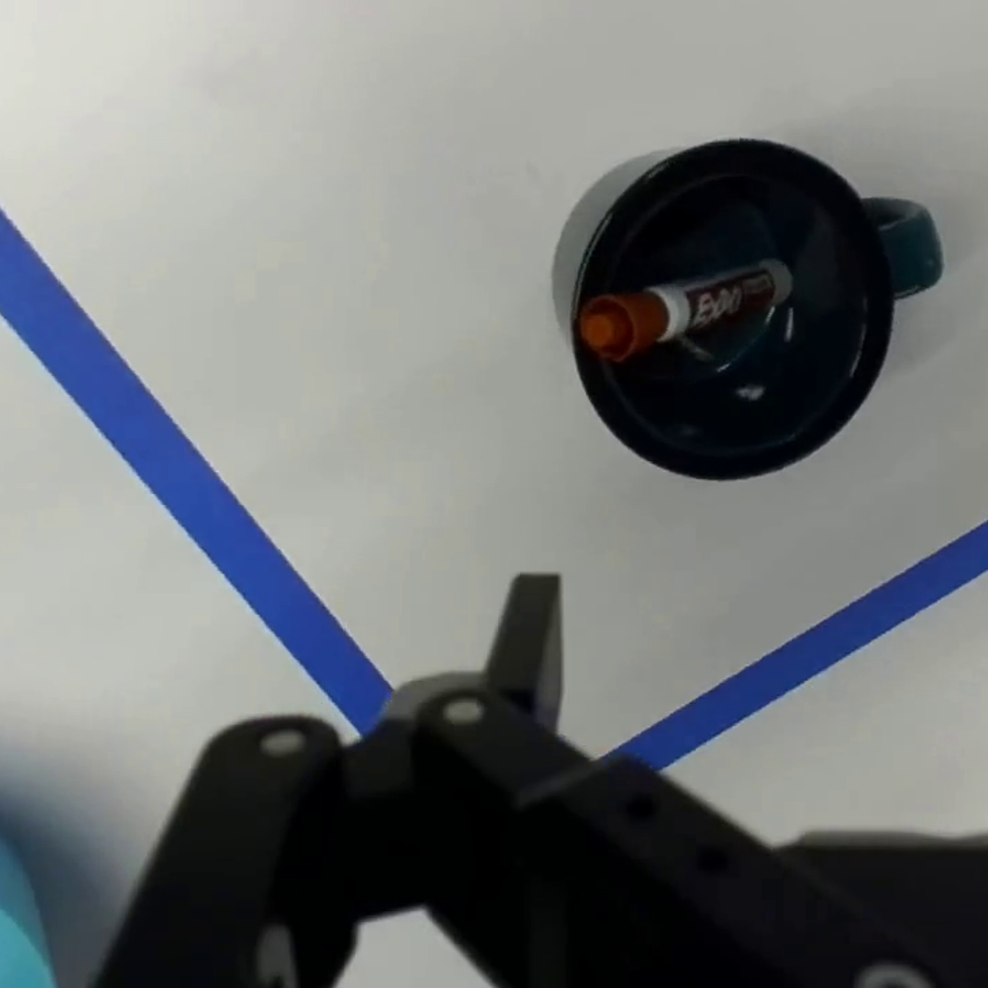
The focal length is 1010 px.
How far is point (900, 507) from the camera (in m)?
0.442
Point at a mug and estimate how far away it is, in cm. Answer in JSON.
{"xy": [723, 402], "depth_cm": 36.7}
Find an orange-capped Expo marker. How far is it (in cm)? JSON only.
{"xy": [633, 320], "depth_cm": 28.3}
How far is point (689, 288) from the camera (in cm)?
31.3
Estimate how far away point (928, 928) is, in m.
0.085
